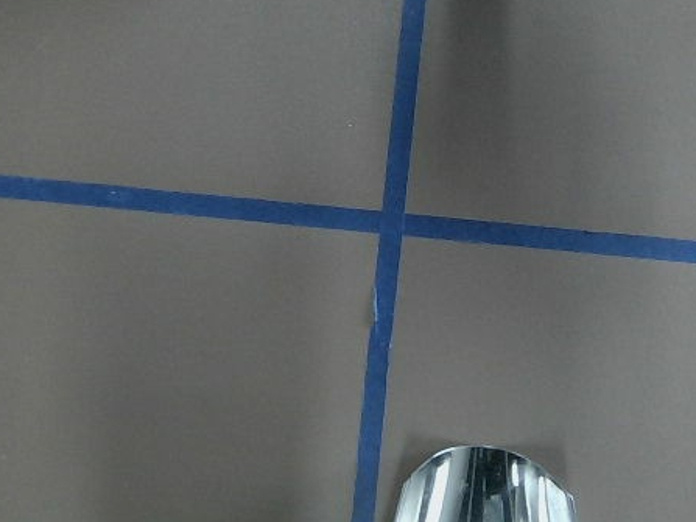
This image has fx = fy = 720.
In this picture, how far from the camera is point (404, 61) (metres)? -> About 0.326 m.
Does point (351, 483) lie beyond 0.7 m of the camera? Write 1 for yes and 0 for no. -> 0
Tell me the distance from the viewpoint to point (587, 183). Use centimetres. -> About 31.6 cm.
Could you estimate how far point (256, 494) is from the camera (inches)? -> Close to 12.4 in.
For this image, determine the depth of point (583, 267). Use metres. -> It's 0.313 m away.
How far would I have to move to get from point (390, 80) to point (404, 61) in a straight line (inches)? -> Estimated: 0.4 in.
